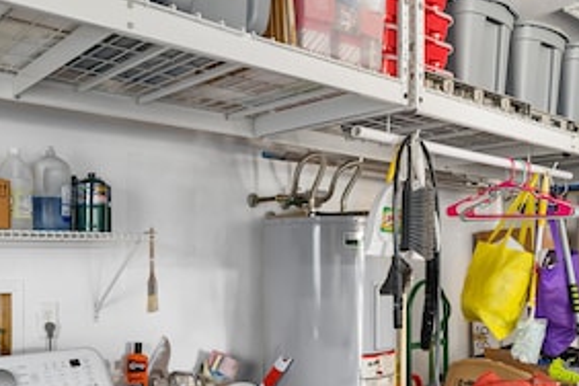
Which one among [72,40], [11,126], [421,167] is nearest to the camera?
[72,40]

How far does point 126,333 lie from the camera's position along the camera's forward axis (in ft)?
6.93

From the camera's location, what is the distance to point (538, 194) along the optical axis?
2.65 m

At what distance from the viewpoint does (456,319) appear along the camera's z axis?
157 inches

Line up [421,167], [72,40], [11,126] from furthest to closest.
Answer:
[421,167] → [11,126] → [72,40]

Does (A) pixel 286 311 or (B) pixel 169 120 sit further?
(A) pixel 286 311

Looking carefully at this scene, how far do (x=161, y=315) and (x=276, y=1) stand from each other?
1.26 metres

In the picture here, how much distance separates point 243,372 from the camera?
2.57 m

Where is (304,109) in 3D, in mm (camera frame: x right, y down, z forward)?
(38, -293, 2145)

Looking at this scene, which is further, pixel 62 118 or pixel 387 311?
pixel 387 311

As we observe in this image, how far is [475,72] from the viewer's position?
2476 mm

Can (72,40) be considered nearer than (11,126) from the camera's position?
Yes

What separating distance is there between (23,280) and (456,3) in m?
1.89

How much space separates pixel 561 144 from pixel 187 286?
1726 millimetres

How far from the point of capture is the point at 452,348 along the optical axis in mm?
3865

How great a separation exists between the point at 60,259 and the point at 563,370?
2.05 m

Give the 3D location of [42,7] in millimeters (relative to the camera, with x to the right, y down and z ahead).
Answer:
(-463, -352, 1036)

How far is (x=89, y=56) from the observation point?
1474 millimetres

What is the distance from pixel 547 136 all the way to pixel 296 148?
1.03 meters

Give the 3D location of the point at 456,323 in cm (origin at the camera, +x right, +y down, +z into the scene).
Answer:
(95, 78, 396)

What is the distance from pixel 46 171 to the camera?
1.80 meters

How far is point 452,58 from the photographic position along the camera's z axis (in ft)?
8.03

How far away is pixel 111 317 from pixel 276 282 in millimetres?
738
